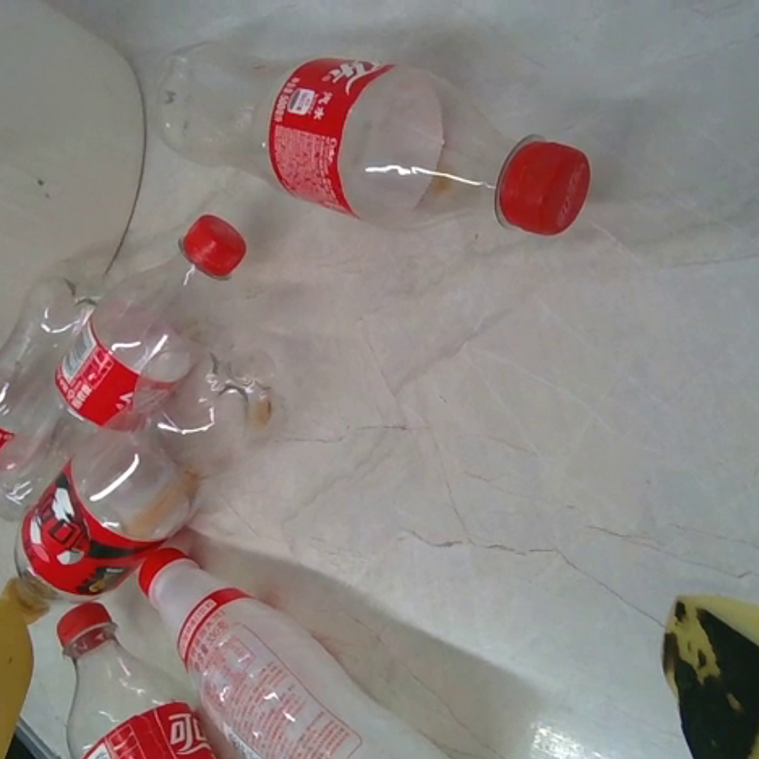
In a left-right mirrored copy of the photo, which side of the red cap near x=545, y=179 is the red-labelled bottle near x=135, y=728 on, left or right?

right

After a quarter turn clockwise, is the white-labelled bottle near x=274, y=693 below or above the red cap near x=545, y=179?

above

If the photo were cut vertically halfway between the white-labelled bottle near x=274, y=693 and the red-labelled bottle near x=135, y=728, would the red-labelled bottle near x=135, y=728 be on the right or left piece?

left

Were the two exactly the same model, which would appear bigger in this gripper's view, the red cap near x=545, y=179 or the red-labelled bottle near x=135, y=728?

the red cap

